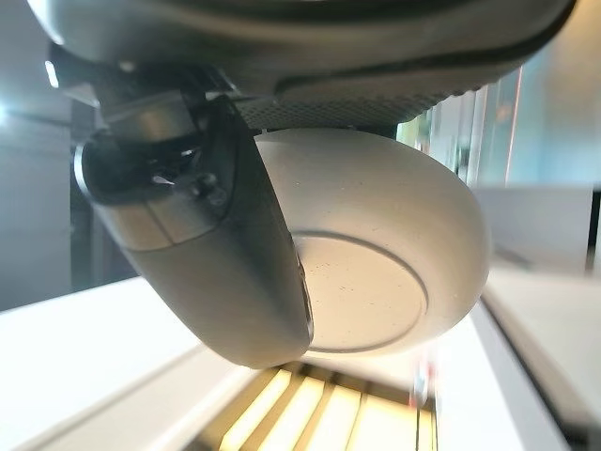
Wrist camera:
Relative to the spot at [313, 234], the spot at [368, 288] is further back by 0.029 m.
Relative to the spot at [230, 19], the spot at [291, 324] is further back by 0.058 m.
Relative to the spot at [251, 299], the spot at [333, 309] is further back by 0.052 m.
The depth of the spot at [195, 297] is 0.091 m.
